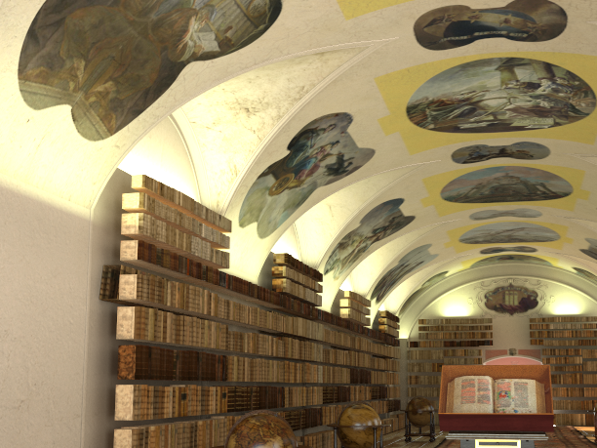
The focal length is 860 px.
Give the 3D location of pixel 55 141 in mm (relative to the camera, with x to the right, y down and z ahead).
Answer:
(-3028, -1028, 10982)

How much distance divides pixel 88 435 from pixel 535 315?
101ft

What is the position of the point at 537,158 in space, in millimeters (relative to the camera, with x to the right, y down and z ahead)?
(6079, -1659, 21779)

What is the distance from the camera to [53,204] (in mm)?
11286

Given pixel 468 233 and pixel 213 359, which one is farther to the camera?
pixel 468 233

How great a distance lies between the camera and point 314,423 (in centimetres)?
2220

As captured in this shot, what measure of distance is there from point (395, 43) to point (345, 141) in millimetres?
4017

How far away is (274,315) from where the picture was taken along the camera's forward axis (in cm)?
1899

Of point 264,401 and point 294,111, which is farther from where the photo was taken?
point 264,401

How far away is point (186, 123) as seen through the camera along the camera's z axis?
1580 centimetres

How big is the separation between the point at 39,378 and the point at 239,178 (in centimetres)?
661

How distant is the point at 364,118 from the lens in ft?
56.9

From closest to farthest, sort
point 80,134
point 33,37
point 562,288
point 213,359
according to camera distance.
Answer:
1. point 33,37
2. point 80,134
3. point 213,359
4. point 562,288

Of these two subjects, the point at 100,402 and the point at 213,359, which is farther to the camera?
the point at 213,359

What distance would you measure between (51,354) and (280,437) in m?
3.13

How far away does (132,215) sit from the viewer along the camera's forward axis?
497 inches

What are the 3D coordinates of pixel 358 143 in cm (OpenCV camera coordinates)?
(129, -171, 1861)

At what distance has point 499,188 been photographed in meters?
25.3

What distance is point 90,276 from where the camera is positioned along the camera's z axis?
39.9ft

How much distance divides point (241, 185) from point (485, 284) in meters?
25.8

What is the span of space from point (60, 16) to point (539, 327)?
32.5 meters

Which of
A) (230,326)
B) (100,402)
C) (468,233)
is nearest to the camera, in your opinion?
(100,402)

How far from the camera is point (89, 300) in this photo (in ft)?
39.6
